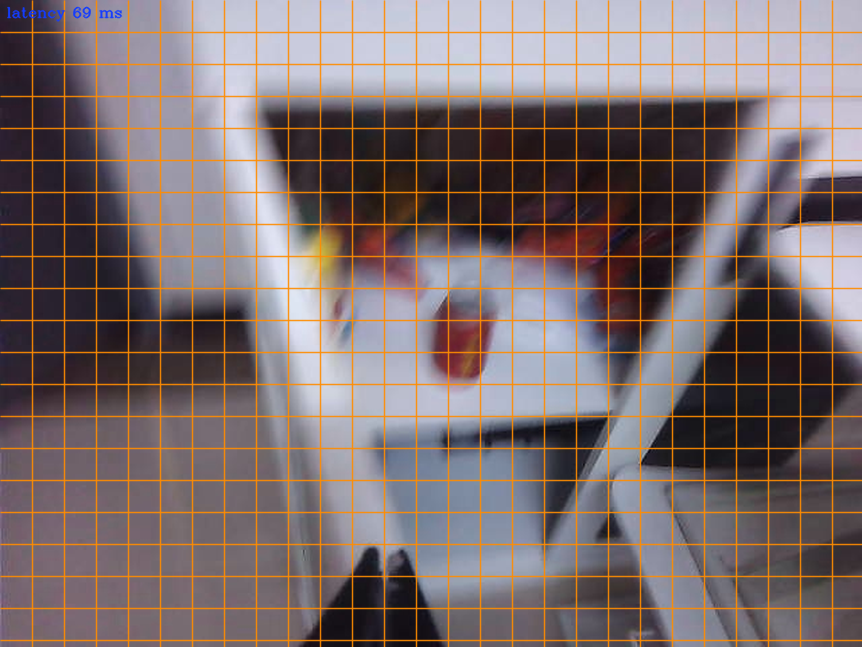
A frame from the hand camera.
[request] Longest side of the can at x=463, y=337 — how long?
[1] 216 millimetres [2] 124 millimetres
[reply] [2]
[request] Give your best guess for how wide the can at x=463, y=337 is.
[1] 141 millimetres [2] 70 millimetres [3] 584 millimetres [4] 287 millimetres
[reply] [2]
